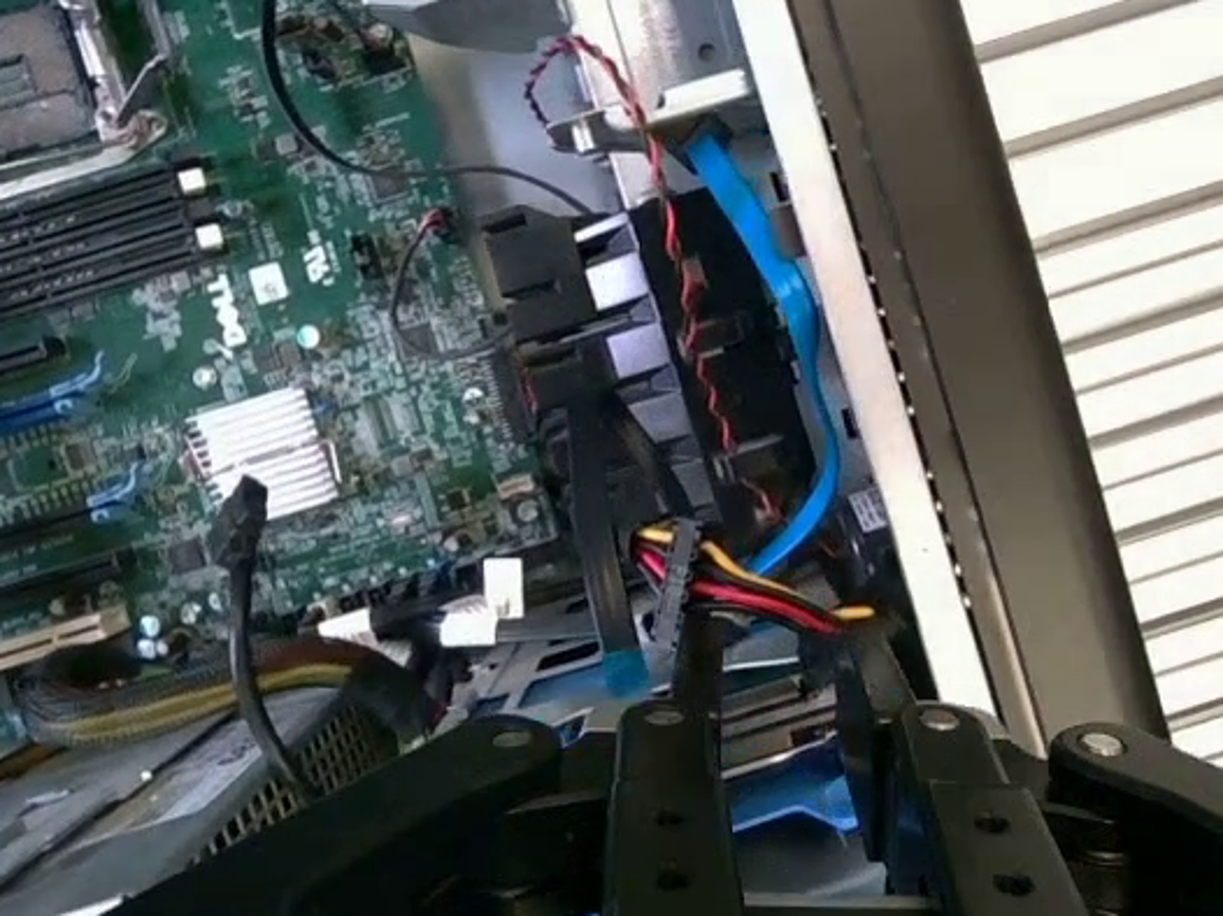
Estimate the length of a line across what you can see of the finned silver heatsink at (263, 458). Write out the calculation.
Actual size ~ 4.7 cm
Edge pixels: (202, 475), (323, 442)
Apparent size = sqrt((323 - 202)**2 + (475 - 442)**2) = 125 px
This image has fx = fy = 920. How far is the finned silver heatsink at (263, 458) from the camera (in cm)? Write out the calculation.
Distance from the camera = focal length * actual size / apparent size = 920 * 4.7 / 125 = 34.6 cm
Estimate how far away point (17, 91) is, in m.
0.33
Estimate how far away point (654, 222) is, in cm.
25.7
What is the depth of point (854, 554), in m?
0.23
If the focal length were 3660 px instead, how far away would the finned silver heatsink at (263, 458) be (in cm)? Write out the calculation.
Distance from the camera = focal length * actual size / apparent size = 3660 * 4.7 / 125 = 137.6 cm
